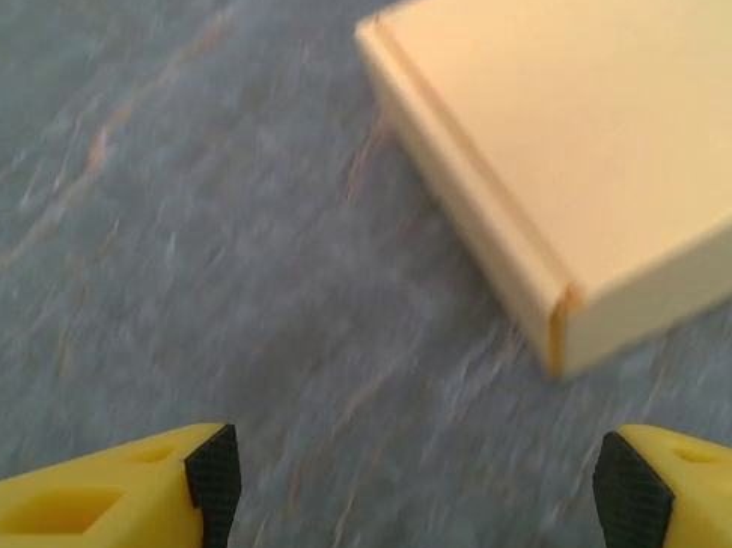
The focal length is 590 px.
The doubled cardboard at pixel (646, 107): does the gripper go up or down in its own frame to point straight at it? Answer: Up.
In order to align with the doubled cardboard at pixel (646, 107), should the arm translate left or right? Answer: Right.
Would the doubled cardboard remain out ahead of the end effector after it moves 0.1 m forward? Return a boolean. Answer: False
